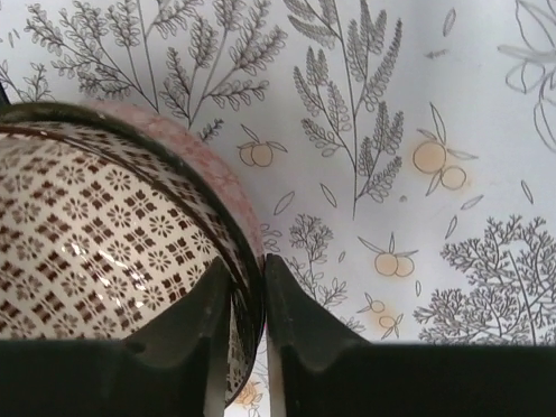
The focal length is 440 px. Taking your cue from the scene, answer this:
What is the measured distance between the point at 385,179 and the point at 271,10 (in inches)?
2.74

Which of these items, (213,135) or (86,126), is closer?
(86,126)

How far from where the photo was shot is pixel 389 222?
168 mm

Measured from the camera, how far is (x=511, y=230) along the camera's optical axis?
0.157 meters

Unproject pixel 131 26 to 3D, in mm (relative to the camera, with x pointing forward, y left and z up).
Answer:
(157, 54, 67)

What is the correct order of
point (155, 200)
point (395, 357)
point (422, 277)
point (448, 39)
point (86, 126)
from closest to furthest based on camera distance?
point (395, 357), point (86, 126), point (448, 39), point (155, 200), point (422, 277)

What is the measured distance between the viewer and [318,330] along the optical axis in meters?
0.083

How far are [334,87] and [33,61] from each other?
126 millimetres

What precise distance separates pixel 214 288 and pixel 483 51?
0.341 feet

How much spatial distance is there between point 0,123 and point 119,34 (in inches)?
2.78

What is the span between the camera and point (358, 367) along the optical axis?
0.034 m

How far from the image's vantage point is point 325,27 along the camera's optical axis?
0.141 metres

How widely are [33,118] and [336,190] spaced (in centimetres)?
10.4

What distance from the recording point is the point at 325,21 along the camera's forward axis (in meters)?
0.140

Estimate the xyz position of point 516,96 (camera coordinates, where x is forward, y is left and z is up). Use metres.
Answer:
(0.136, -0.072, 0.034)

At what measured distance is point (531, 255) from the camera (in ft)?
0.523

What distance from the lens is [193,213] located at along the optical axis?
10.7cm

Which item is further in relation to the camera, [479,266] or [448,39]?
[479,266]

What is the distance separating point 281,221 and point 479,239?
0.073m

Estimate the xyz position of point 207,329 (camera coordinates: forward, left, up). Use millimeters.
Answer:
(83, 13, -23)

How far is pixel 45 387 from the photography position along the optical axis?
0.030 metres

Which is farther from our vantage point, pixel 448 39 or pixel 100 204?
pixel 100 204

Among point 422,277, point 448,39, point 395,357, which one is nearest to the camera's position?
point 395,357
